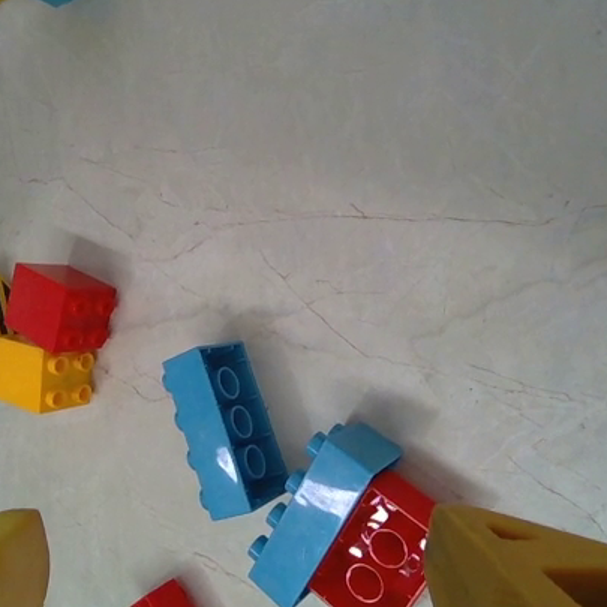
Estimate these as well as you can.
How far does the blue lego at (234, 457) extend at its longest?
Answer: 2.4in
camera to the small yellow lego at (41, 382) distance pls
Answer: 10.8in
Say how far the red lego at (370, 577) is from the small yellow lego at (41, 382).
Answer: 6.5in
